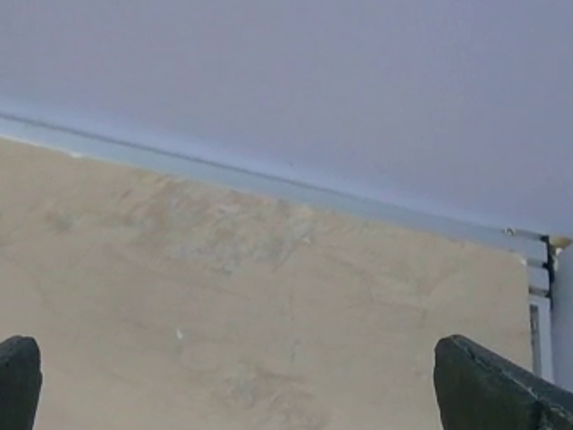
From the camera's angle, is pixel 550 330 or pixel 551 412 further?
pixel 550 330

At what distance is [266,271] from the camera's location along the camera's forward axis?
547 mm

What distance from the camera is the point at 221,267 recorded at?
0.54 metres

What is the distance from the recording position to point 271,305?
1.744 ft

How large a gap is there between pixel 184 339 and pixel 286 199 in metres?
0.16

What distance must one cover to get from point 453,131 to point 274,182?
0.509 feet

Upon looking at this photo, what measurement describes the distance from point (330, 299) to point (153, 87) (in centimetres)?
22.5

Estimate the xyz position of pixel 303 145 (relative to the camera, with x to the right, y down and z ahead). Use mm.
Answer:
(14, -59, 583)

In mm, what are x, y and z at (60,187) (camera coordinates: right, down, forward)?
(-189, -23, 549)

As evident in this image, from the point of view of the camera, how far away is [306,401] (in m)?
0.49

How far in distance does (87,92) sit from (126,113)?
36 millimetres

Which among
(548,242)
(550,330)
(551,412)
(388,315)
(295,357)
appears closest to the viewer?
(551,412)

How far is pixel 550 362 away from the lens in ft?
1.88

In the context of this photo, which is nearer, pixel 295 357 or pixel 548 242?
pixel 295 357

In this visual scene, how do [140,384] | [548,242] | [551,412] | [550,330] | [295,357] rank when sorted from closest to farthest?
[551,412]
[140,384]
[295,357]
[550,330]
[548,242]

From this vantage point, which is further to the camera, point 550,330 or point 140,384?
point 550,330

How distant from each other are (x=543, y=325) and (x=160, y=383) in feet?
1.10

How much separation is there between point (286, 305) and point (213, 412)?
10.7 cm

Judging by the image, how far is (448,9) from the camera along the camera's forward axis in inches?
18.27

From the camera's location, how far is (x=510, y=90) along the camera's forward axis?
51.3 centimetres

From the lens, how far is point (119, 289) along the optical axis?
1.674 ft

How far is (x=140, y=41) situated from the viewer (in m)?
0.51

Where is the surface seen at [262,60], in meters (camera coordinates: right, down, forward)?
(-0.019, -0.115, 0.515)
